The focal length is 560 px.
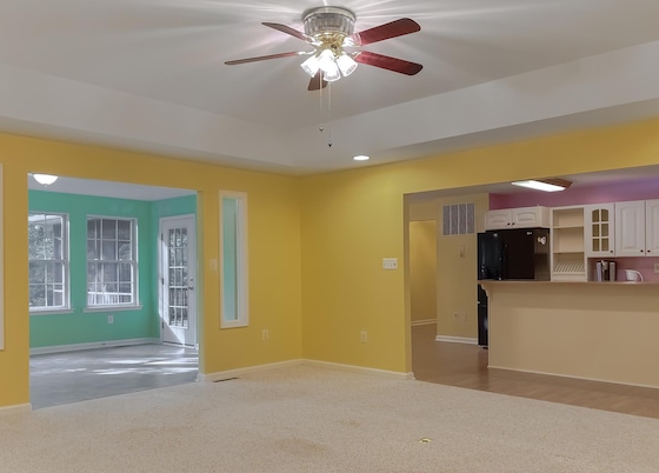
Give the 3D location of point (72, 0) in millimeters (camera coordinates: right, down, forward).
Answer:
(-1413, -1296, 3133)

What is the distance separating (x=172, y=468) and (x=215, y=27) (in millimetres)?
2697

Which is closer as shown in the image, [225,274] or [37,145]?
[37,145]

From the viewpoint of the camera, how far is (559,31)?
11.9 ft

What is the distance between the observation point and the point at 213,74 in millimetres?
4386

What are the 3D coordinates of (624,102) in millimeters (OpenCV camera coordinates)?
(2100, -951, 4032)

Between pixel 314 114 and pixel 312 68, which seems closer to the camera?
pixel 312 68

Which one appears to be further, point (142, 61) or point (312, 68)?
point (142, 61)

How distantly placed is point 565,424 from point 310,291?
352 cm

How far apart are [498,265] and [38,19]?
612 cm

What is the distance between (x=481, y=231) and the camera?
28.1ft

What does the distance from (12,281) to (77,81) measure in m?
1.76

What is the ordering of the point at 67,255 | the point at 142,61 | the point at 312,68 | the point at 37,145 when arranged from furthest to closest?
the point at 67,255 → the point at 37,145 → the point at 142,61 → the point at 312,68

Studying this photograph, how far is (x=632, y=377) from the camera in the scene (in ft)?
18.4

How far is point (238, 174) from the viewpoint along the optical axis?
6.55m

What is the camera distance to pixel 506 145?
528cm

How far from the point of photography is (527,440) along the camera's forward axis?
3839 millimetres

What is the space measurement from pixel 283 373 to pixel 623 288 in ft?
12.2

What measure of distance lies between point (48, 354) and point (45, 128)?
4698mm

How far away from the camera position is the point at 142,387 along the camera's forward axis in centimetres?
575

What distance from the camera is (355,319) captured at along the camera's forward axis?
651cm

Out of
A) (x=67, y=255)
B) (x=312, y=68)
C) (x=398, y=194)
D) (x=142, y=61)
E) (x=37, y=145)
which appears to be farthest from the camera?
(x=67, y=255)

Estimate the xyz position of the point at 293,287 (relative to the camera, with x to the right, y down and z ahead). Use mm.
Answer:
(-449, 641, 7058)
